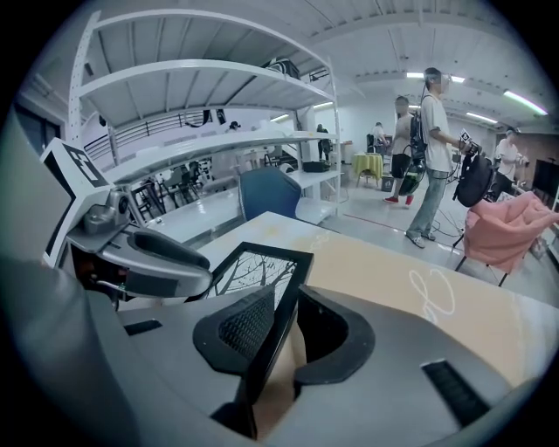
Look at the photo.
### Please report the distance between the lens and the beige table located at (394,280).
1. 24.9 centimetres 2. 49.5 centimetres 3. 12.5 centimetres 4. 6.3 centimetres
3

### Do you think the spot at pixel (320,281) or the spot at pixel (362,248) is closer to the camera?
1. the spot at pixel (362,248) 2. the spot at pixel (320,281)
2

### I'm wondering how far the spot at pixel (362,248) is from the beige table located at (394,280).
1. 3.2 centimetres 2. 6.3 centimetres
2

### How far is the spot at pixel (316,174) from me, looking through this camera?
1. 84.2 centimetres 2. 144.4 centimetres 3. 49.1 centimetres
2

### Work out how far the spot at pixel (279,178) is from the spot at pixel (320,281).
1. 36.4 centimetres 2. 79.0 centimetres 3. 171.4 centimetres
2

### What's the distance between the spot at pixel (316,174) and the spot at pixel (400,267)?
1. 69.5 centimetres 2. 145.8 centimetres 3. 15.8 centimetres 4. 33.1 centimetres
2

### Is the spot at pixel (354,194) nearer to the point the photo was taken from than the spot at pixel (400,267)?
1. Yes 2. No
2

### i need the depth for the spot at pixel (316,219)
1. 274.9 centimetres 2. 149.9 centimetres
2

